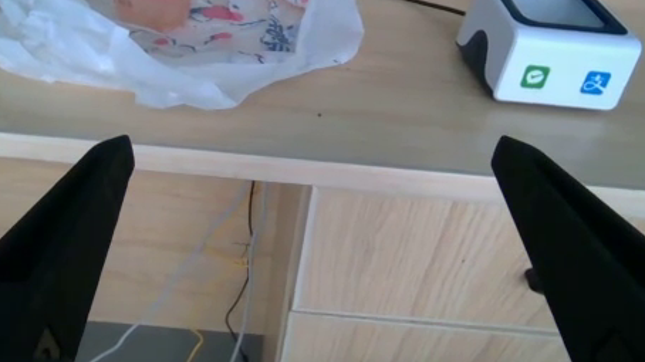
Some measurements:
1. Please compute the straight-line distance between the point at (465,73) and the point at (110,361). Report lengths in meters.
1.044 meters
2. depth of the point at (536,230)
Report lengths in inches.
Close to 4.4 inches.
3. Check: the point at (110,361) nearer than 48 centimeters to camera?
No
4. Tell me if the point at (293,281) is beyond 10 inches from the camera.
Yes
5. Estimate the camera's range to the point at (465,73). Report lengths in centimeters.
About 39.3 centimeters from the camera.
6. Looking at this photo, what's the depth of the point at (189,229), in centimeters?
94.8 centimeters, roughly.
